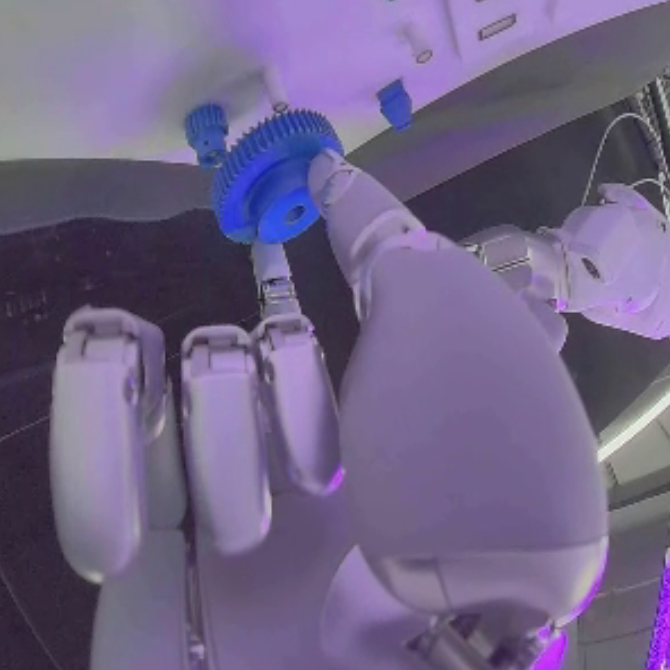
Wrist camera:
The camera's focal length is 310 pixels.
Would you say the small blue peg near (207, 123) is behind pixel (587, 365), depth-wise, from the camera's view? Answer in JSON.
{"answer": false}
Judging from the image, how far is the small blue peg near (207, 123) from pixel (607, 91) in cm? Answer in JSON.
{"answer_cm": 55.4}
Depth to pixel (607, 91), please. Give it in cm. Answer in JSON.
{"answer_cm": 28.9}
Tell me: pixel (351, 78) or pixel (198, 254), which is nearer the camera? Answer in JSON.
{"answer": "pixel (351, 78)"}
